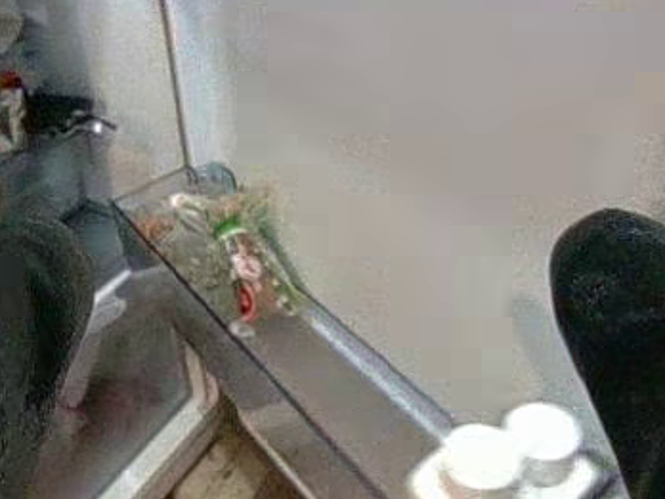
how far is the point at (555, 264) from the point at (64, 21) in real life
72.2 cm

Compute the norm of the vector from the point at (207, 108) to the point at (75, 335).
60.3 cm

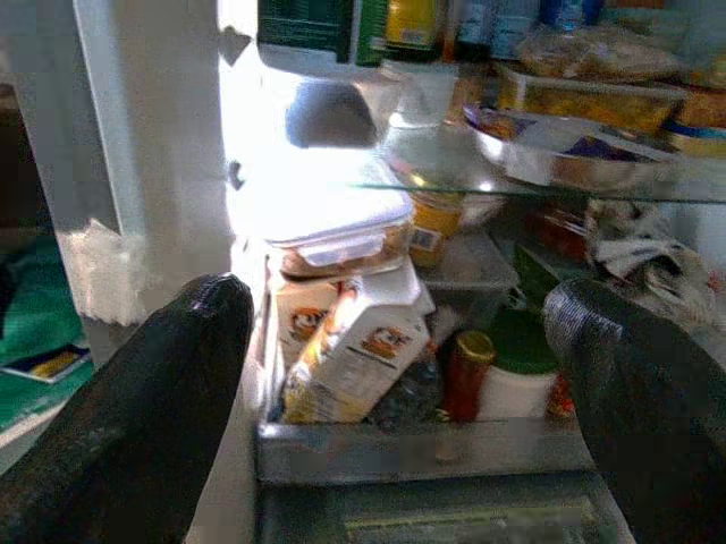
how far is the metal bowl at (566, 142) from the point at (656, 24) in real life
28.5 cm

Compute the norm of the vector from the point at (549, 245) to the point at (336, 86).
34.1 cm

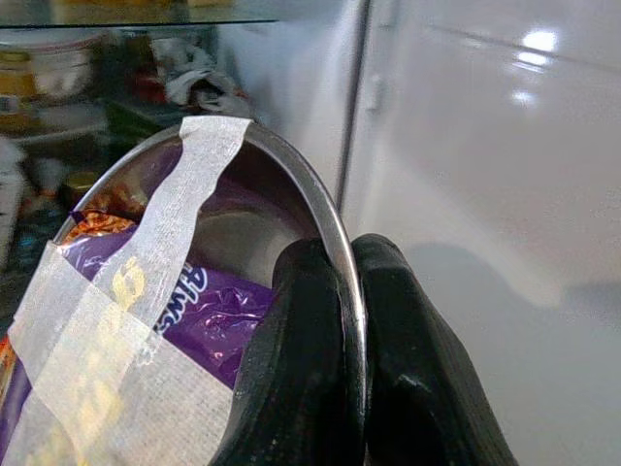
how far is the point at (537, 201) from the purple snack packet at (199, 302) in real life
28.9 cm

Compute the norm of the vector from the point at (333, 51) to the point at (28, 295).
39.7 cm

